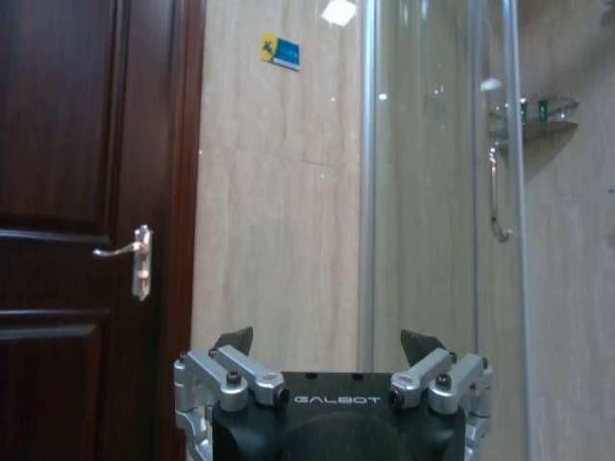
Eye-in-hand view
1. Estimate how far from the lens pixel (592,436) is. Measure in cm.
111.4 cm
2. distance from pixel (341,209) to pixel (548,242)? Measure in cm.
94.0 cm
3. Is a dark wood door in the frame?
Yes
